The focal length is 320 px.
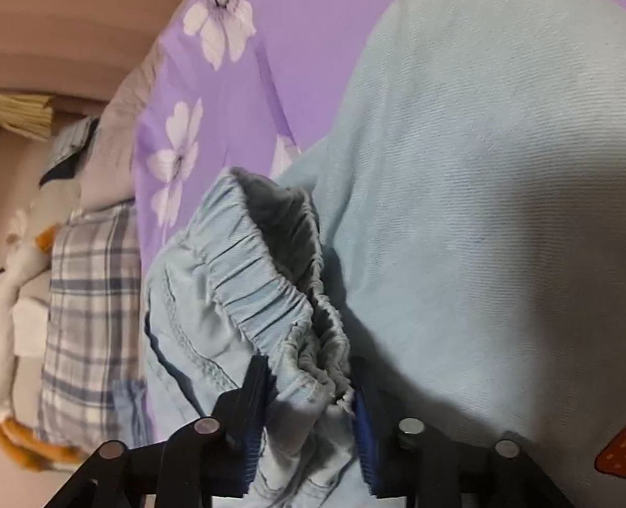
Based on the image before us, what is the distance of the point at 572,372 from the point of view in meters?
0.062

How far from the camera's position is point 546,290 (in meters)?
0.072

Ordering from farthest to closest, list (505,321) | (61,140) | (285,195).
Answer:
(61,140) → (285,195) → (505,321)

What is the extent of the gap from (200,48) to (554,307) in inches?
22.46

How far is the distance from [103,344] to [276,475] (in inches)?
29.01

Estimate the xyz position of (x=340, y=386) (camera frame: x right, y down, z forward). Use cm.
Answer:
(0.9, 4.5, 10.3)

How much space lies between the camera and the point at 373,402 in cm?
8.9

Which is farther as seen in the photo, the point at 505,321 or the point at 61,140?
the point at 61,140

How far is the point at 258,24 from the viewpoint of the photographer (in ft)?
1.064

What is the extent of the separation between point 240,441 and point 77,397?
810mm

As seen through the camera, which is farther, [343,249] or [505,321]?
[343,249]

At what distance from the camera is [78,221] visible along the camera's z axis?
797 millimetres

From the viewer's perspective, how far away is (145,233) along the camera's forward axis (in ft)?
1.936

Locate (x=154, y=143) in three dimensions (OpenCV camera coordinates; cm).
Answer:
(-32.5, -23.7, 58.9)

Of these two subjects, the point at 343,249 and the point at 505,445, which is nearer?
the point at 505,445

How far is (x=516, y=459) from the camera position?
60 millimetres

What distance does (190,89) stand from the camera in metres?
0.502

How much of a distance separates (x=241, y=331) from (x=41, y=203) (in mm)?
1334

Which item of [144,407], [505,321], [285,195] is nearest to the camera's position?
[505,321]

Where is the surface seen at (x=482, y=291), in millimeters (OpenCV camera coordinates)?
(51, 10, 88)

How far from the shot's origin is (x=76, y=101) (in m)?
1.132

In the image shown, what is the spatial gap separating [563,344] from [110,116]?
115.3cm

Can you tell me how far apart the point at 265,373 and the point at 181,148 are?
22.02 inches
